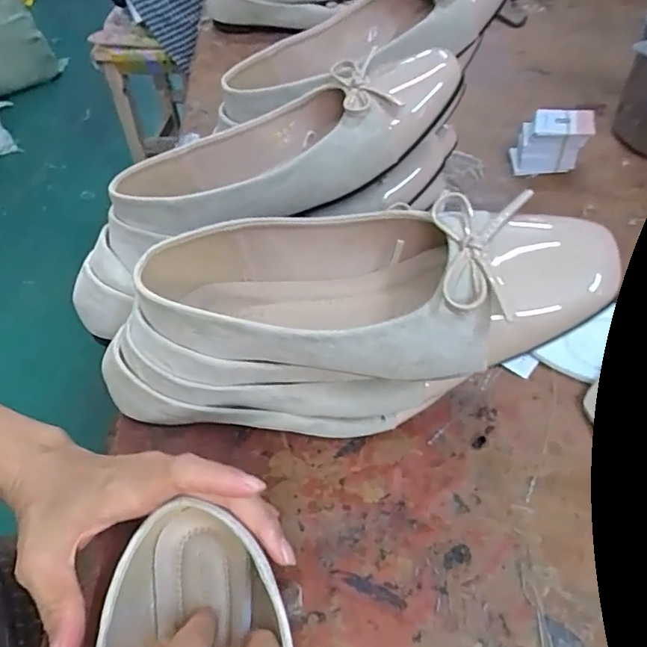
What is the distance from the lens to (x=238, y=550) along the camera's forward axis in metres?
0.291

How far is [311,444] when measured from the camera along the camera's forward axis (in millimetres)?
351

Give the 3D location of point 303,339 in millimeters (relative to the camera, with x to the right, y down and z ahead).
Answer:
(-9, 7, 247)

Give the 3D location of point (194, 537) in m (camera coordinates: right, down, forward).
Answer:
(-0.072, 0.119, 0.297)

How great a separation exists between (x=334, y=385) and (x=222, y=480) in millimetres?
95

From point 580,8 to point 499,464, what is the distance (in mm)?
655

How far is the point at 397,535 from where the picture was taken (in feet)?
1.016

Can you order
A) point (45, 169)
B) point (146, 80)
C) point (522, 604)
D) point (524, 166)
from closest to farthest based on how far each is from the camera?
point (522, 604)
point (524, 166)
point (146, 80)
point (45, 169)

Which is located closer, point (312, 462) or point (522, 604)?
point (522, 604)

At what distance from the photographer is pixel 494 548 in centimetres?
30.3

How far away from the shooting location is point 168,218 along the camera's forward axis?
0.334 metres

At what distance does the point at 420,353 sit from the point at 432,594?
147 millimetres

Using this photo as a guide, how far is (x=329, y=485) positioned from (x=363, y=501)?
0.076ft

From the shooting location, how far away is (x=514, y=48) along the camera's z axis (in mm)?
670

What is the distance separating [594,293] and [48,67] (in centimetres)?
265.0

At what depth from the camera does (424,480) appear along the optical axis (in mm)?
329

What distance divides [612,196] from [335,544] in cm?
39.5

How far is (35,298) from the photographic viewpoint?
5.085ft

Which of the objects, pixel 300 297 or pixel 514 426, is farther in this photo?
pixel 514 426

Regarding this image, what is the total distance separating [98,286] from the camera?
0.366 metres

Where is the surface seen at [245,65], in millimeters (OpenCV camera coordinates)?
(-60, -200, 412)

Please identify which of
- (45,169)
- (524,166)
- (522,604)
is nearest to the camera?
(522,604)
